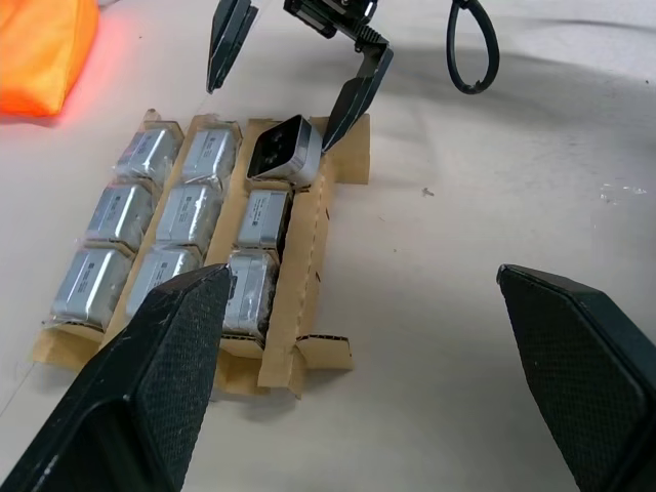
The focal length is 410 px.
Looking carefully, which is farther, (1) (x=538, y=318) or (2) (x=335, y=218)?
(2) (x=335, y=218)

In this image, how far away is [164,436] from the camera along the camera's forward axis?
0.065 m

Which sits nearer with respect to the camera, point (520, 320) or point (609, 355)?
point (609, 355)

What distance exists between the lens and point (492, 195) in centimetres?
26.1

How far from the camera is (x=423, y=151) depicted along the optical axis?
28.5 cm

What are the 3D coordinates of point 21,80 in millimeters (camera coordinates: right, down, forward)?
(-260, -143, 335)

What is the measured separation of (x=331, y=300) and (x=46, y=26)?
372mm

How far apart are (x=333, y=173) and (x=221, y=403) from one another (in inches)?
6.05

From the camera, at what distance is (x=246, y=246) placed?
20.9cm

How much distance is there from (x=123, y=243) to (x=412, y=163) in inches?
7.50

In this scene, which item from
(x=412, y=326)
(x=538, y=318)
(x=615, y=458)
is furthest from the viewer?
(x=412, y=326)

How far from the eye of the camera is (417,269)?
0.240 metres

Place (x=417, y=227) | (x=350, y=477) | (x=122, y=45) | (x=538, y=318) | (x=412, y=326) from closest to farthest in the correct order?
(x=538, y=318), (x=350, y=477), (x=412, y=326), (x=417, y=227), (x=122, y=45)

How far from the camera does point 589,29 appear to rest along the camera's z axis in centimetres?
33.6

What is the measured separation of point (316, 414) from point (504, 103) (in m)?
0.257

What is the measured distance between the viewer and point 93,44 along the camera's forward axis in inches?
15.82

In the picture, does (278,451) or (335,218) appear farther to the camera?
(335,218)

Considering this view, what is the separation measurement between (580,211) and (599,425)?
0.220 meters

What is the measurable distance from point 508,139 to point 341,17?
0.462ft

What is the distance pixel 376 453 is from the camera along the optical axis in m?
0.190

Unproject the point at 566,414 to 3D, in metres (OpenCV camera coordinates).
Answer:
(0.044, 0.031, 0.074)

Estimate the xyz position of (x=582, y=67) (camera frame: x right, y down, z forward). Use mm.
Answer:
(199, -144, 313)

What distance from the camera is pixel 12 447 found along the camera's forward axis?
0.696 feet
